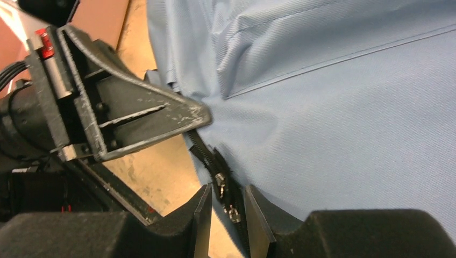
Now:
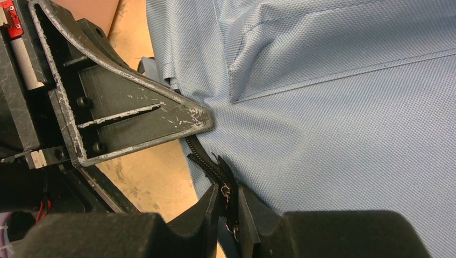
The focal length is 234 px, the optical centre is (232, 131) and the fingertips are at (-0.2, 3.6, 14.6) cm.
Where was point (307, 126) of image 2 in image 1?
[285, 113]
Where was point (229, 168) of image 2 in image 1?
[223, 158]
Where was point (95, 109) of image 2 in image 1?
[111, 112]
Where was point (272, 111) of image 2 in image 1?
[257, 103]
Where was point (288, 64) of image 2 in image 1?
[266, 62]
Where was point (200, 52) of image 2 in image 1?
[196, 59]
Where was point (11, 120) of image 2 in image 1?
[44, 124]
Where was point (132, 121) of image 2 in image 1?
[143, 120]
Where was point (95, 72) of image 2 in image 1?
[111, 81]
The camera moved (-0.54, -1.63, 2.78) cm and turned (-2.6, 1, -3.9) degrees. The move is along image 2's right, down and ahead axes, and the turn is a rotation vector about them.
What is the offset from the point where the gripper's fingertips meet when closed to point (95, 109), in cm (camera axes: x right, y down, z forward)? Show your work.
In image 1: (111, 112)
Lens distortion: small, but there's too little parallax to triangulate reliably
Depth: about 14.9 cm
Right of the camera = (x - centre x) * depth / focal length = (95 - 232) * 14.9 / 234 = -8.7 cm
Down from the camera = (y - centre y) * depth / focal length = (109 - 131) * 14.9 / 234 = -1.4 cm
From the fingertips = (right, down, depth) - fingertips = (-8.7, -1.4, 14.9) - (-0.2, 3.6, 14.6) = (-8.5, -5.0, 0.3) cm
Between the fingers? no
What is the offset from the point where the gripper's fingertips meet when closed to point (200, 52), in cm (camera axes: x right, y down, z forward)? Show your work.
In image 1: (196, 59)
Lens distortion: small
With the camera's turn undone = (196, 59) rotated by (2.6, -1, 3.9) degrees = (197, 45)
Parallax in y = 45 - 52 = -7 px, too small to triangulate
Depth: about 15.7 cm
Right of the camera = (x - centre x) * depth / focal length = (200 - 232) * 15.7 / 234 = -2.1 cm
Down from the camera = (y - centre y) * depth / focal length = (52 - 131) * 15.7 / 234 = -5.3 cm
From the fingertips = (right, down, depth) - fingertips = (-2.1, -5.3, 15.7) - (-0.2, 3.6, 14.6) = (-1.9, -8.9, 1.1) cm
Between the fingers? no
